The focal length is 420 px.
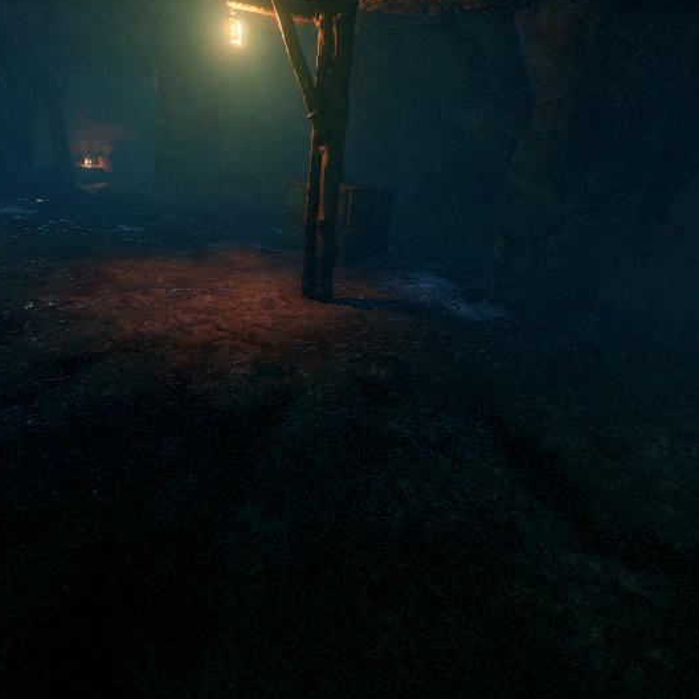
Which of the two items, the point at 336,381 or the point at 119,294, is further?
the point at 119,294

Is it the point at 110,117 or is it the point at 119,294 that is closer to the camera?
the point at 119,294

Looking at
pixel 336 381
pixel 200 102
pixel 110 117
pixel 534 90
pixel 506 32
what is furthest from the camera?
pixel 110 117

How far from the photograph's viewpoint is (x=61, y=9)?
1195 centimetres

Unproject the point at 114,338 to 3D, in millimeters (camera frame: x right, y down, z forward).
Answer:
(-2994, -134, 5373)

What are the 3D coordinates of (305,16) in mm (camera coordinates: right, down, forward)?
(-621, -4587, 6130)

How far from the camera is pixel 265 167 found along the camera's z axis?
14.4m

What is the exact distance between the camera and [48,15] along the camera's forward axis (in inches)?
472

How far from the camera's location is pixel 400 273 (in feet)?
33.6

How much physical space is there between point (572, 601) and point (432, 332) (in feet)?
15.5

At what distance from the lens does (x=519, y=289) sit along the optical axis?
8.33m

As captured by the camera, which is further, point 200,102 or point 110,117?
point 110,117

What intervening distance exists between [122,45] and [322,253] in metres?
10.8

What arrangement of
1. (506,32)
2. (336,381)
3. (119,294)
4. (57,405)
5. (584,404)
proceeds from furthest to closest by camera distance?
(506,32) → (119,294) → (584,404) → (336,381) → (57,405)

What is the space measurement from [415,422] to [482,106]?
9.43 m

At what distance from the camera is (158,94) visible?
1366 cm

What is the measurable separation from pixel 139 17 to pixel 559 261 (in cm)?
1301

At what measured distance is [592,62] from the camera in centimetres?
703

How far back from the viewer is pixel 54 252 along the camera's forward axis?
8361mm

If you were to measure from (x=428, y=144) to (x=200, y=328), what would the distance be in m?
9.28

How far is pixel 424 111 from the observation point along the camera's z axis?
40.6 ft

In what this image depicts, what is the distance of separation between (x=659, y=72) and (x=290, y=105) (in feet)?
32.7

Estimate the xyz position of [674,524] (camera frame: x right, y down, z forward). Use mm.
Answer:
(2599, 1409, 3344)
